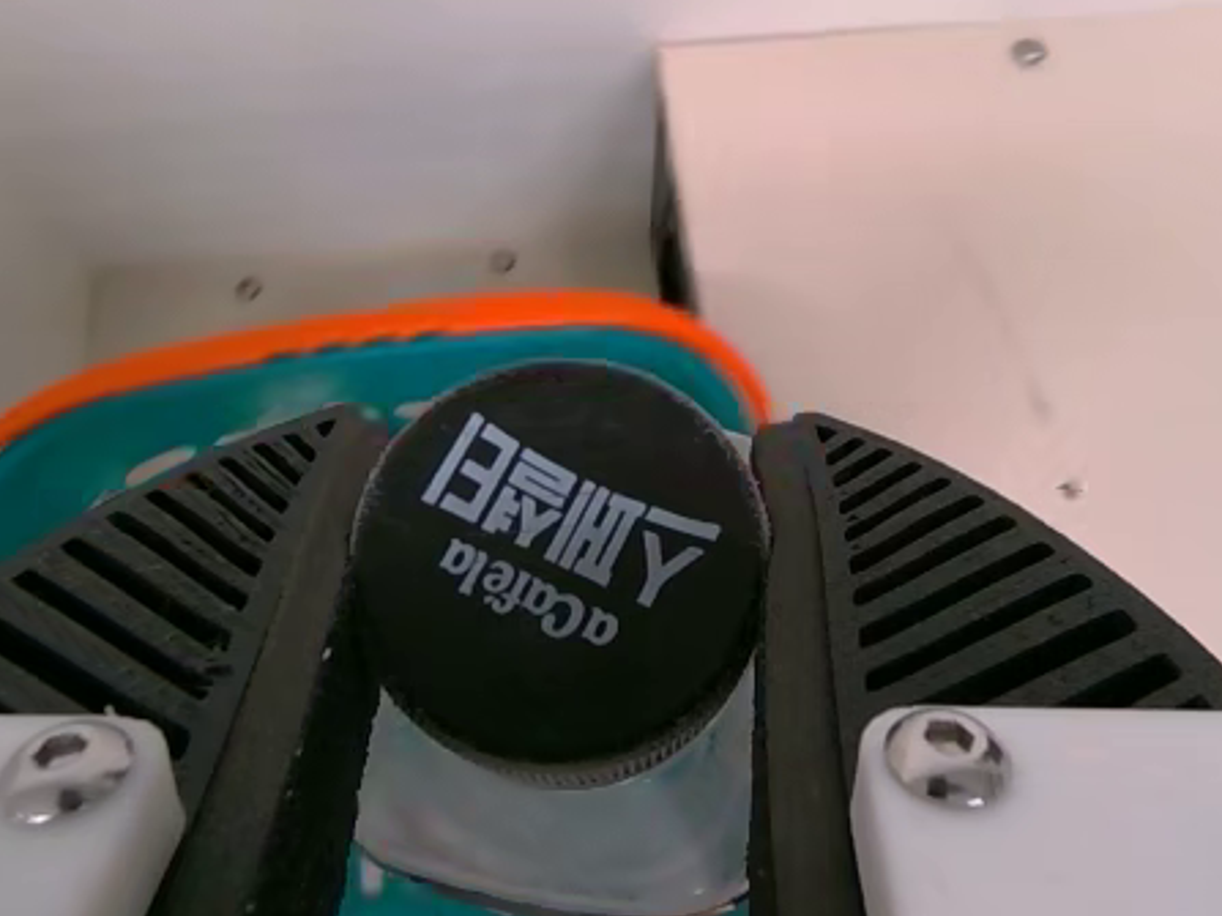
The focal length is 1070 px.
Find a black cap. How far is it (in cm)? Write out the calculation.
Location: (561, 542)
Edge pixels: (560, 365), (560, 783)
Size in the image = 783 - 365 = 418 px
Actual size ≈ 3.9 cm
Distance from the camera = focal length × actual size / size in the image = 1070 × 3.9 / 418 = 10.0 cm
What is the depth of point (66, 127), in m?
0.488
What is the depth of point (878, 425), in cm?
41.4
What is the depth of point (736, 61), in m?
0.483
